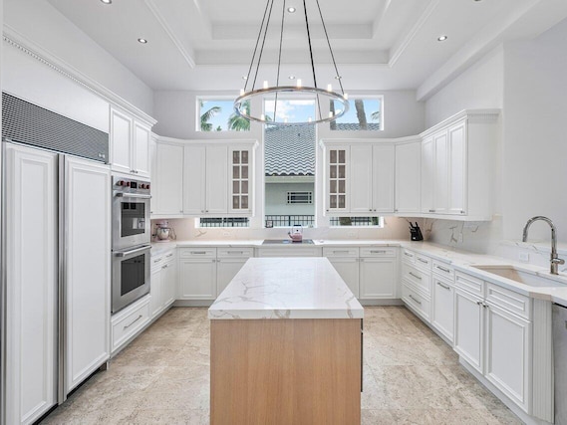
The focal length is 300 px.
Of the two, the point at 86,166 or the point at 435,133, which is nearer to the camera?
the point at 86,166

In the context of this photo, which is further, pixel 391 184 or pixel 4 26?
pixel 391 184

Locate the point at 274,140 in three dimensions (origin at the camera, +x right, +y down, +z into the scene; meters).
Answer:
(-0.14, -1.21, 5.12)

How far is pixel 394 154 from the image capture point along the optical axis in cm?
453

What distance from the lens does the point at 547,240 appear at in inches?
114

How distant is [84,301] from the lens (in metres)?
2.35

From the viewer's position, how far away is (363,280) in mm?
4272

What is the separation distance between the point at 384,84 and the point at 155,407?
4771 mm

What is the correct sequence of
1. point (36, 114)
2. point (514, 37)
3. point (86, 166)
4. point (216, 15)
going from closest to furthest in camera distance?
point (36, 114) → point (86, 166) → point (514, 37) → point (216, 15)

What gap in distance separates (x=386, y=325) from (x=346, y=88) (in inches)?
137

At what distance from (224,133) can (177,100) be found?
910 millimetres

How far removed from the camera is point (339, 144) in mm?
4585

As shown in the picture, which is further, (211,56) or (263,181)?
(263,181)

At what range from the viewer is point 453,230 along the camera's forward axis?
3.93 m

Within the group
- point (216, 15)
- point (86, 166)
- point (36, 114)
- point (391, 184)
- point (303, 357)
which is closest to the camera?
point (303, 357)

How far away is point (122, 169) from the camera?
2.90m

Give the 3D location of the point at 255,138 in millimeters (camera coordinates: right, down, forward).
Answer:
(-438, -1180, 4878)

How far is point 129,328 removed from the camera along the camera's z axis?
302 cm

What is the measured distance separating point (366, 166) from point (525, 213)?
6.90 ft

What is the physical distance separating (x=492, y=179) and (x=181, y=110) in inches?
175

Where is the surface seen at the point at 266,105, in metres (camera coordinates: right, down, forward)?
(-0.28, -1.81, 5.12)

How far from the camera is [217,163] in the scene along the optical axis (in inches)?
180

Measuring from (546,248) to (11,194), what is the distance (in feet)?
12.4
